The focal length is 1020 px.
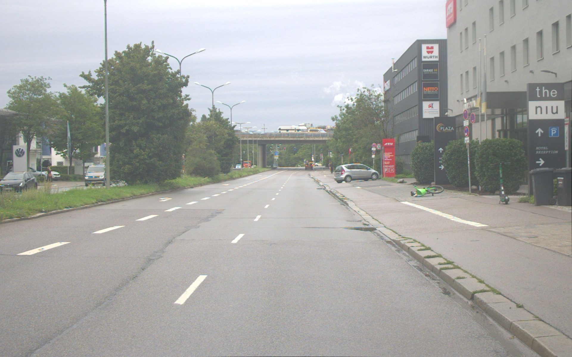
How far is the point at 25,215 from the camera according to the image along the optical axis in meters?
27.8

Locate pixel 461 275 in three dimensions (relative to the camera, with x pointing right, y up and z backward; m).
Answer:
(2.29, -1.30, -13.19)

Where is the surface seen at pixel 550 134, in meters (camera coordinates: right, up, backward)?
(8.14, 1.24, -31.24)

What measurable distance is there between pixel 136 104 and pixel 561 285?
1825 inches

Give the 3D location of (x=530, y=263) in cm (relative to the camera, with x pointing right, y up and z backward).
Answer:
(342, -123, -1421)

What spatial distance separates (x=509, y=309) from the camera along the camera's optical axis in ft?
32.8

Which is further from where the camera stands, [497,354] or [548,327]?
[548,327]

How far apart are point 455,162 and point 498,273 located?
121ft

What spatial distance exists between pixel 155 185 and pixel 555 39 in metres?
22.0

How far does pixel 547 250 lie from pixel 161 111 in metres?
42.4

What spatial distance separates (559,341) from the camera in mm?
8235

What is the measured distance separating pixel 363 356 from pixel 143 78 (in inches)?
1943

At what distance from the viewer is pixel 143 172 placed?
185ft

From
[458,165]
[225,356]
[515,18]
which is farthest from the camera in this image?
[515,18]

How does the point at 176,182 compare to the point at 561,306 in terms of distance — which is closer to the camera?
the point at 561,306

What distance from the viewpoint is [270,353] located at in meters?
8.33

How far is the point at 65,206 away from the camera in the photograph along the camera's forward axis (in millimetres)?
32547

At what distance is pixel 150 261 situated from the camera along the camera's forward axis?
1606 cm

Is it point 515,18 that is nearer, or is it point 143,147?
point 143,147

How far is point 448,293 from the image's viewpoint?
12.2 metres

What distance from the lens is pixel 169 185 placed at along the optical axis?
56.1 meters

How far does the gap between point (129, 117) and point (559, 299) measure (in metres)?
47.2

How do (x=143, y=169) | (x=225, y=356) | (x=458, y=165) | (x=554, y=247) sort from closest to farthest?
(x=225, y=356), (x=554, y=247), (x=458, y=165), (x=143, y=169)
